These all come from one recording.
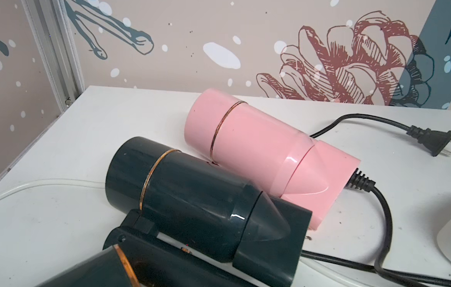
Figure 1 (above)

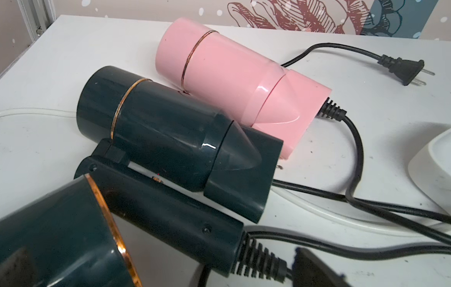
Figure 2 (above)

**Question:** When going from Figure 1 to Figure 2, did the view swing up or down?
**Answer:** Down.

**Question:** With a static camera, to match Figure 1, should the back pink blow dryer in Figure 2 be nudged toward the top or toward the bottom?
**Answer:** Toward the bottom.

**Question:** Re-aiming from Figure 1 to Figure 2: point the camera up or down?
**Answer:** Down.

